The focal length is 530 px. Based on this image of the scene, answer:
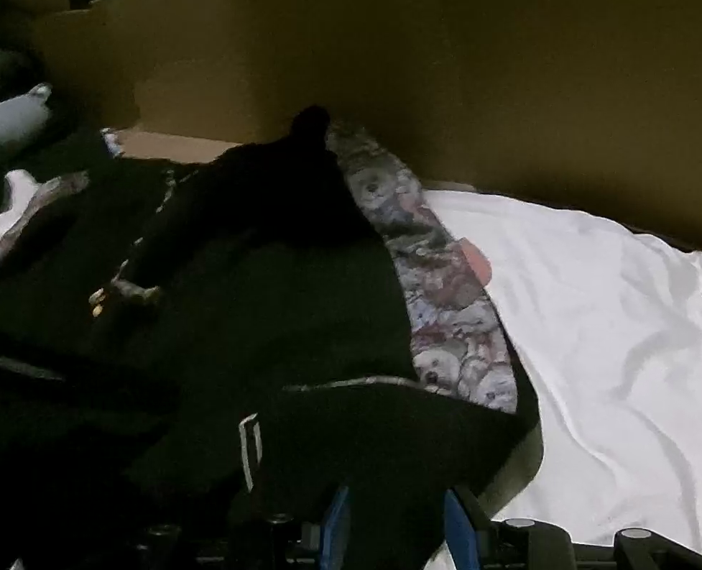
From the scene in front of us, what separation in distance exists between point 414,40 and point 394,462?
12.70 inches

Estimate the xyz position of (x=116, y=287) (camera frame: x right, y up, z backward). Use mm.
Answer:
(-181, 4, -386)

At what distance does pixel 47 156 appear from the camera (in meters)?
0.627

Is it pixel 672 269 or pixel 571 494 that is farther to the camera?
pixel 672 269

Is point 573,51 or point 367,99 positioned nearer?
point 573,51

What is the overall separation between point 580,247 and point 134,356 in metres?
0.322

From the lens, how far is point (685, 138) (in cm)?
30.1

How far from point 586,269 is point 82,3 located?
72.4 centimetres

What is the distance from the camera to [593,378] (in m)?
0.283

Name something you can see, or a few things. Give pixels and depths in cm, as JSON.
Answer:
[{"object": "patterned cloth", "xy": [448, 307], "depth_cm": 33.6}, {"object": "cardboard wall", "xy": [484, 84], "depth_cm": 37.8}, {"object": "white sheet", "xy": [613, 328], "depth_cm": 30.0}]

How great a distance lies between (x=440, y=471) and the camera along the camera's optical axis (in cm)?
22.4

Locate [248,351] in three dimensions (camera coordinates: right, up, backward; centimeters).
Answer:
(-6.7, -4.2, -34.4)

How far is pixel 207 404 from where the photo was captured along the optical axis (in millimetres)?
324

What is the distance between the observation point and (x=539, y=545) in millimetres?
81

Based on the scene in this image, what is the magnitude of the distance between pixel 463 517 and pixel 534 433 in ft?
0.546

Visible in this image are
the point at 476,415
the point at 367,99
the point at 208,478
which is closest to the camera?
the point at 476,415

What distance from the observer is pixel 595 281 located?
326mm

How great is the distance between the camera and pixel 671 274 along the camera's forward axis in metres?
0.317
